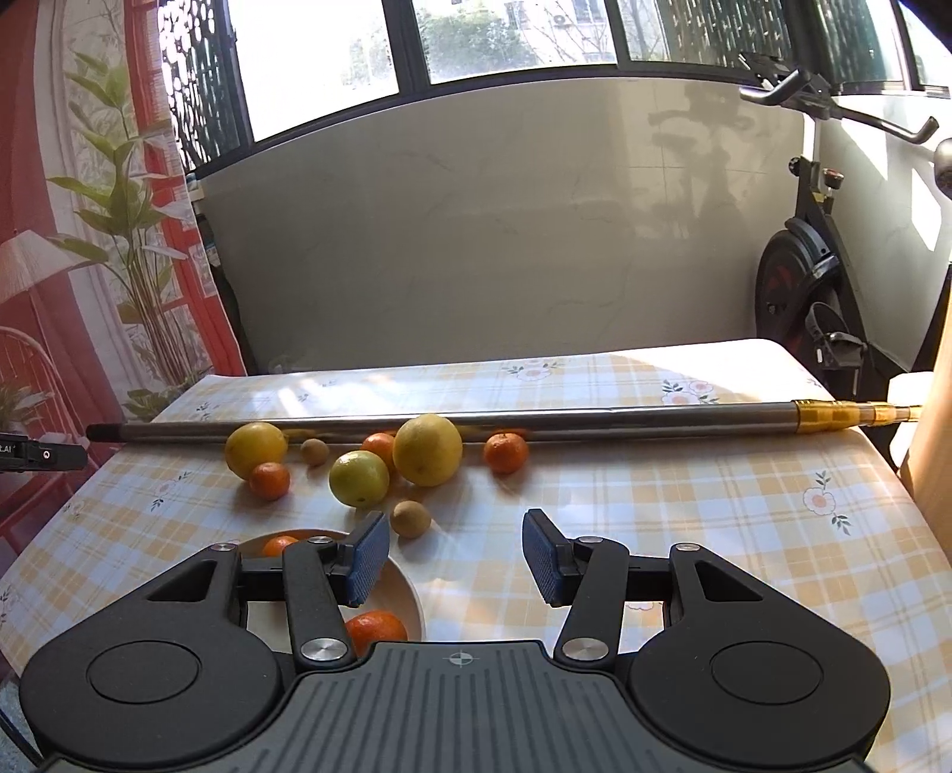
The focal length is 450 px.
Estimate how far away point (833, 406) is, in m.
0.30
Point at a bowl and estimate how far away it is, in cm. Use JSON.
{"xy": [406, 597], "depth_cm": 24.5}
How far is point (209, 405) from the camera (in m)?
0.60
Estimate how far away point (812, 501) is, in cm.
25.2
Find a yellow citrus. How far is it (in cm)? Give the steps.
Location: (428, 450)
Opposite edges: (428, 414), (428, 486)
Apparent span = 486 − 414 = 72 px
Real span ≈ 5.7 cm
Depth = focal length × real span ÷ apparent span = 450 × 5.7 ÷ 72 = 35.6 cm
